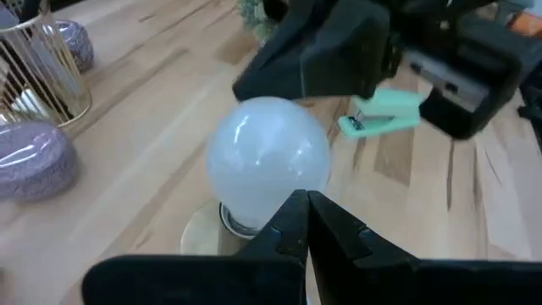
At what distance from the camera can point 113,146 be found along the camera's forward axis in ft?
0.849

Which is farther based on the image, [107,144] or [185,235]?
[107,144]

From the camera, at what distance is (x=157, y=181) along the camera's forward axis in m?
0.245

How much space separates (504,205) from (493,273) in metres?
0.357

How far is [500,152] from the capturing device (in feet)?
1.178

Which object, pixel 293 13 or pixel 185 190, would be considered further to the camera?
pixel 185 190

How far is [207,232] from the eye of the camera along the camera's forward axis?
0.224 metres

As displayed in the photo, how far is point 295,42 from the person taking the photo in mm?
149

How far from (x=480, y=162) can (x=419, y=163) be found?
9.2 cm

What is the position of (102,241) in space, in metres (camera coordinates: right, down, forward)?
(-0.131, 0.066, 0.207)

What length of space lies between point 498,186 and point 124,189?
403mm

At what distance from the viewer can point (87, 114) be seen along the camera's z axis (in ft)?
0.907

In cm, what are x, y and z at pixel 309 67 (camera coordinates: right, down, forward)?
(2.0, -4.7, 14.8)

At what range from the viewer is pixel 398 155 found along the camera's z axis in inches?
12.64

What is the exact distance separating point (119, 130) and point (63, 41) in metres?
0.089

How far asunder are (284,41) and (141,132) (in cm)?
19.3

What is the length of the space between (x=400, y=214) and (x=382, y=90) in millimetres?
140

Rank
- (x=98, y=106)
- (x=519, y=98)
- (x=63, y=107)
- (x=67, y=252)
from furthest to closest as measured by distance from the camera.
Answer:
(x=519, y=98), (x=98, y=106), (x=63, y=107), (x=67, y=252)

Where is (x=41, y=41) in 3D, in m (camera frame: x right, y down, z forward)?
(-0.187, -0.092, 0.220)

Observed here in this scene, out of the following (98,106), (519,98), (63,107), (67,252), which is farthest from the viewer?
(519,98)

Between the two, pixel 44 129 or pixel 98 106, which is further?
pixel 98 106

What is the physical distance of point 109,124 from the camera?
27.4 centimetres

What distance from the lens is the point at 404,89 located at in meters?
0.410
